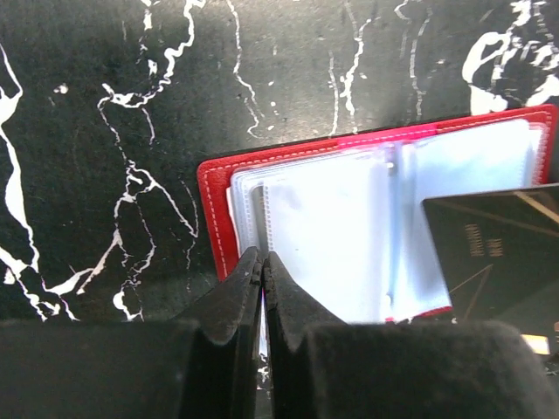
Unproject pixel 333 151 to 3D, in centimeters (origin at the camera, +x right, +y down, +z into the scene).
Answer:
(2.2, -2.4, 15.7)

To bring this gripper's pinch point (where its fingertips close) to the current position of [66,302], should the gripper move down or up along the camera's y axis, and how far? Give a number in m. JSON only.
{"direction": "down", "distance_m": 0.022}

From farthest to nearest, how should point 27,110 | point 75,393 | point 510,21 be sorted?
point 510,21 → point 27,110 → point 75,393

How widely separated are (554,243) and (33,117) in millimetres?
184

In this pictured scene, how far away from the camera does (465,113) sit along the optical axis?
16.5 cm

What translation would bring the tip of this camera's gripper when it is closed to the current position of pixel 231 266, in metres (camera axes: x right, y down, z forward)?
(-0.014, 0.007, 0.021)

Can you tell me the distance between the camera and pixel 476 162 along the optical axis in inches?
6.63

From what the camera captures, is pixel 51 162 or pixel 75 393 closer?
pixel 75 393

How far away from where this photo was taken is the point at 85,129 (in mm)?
136

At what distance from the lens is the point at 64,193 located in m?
0.144

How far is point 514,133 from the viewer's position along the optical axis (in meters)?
0.167

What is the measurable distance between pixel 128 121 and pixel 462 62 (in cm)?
13.4

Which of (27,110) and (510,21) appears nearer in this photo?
(27,110)

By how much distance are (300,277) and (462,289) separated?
0.219 ft

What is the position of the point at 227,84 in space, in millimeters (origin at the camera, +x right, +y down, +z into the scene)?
(-19, -47, 140)

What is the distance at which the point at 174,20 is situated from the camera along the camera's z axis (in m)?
0.128

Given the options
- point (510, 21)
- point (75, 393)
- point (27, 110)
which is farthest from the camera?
point (510, 21)

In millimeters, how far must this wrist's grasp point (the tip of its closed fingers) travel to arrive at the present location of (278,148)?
44

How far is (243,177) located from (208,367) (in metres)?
0.112

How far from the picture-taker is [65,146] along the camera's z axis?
0.137 metres

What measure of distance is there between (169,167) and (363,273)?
10.0cm

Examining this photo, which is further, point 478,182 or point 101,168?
point 478,182

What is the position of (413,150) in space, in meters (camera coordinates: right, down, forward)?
(0.056, -0.025, 0.161)

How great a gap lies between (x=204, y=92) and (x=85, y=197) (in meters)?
0.063

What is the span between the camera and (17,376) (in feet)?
0.097

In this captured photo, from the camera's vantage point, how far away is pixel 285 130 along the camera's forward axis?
152 millimetres

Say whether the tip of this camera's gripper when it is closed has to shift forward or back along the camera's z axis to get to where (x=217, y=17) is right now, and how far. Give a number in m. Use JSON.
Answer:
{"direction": "back", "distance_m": 0.019}
